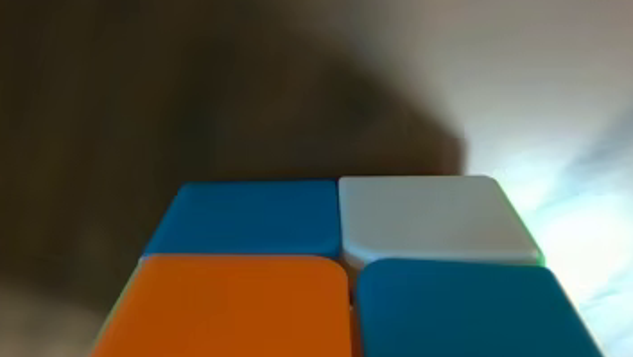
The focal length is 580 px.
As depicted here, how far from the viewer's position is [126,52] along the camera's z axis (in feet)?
0.29

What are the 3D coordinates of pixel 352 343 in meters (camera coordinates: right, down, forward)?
(0.004, 0.018, 0.063)

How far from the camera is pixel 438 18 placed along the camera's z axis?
87 millimetres

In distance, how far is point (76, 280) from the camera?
10.3cm

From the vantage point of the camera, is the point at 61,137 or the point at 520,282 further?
the point at 61,137

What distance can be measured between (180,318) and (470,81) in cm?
5.7

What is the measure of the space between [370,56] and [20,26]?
5.0cm

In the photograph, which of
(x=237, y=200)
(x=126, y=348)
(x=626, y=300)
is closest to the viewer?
(x=126, y=348)

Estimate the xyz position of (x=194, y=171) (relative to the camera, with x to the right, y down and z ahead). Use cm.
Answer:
(-1.9, -0.1, 9.5)

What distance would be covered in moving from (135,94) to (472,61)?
0.168 ft

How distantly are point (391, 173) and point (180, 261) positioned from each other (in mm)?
40

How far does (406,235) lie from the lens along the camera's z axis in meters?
0.08

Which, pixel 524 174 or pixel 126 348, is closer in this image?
pixel 126 348

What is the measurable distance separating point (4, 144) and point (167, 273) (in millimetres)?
42

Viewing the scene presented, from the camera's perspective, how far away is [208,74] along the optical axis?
89mm

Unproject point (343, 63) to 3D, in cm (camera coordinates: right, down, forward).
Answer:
(0.4, -1.7, 8.9)

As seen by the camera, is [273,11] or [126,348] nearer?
[126,348]

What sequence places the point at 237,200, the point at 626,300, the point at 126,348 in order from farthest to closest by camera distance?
the point at 626,300 > the point at 237,200 > the point at 126,348

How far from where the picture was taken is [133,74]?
8.9 centimetres

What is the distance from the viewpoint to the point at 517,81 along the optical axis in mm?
91

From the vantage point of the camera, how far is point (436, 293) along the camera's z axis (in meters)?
0.07

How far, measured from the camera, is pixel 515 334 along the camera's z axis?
0.195 feet
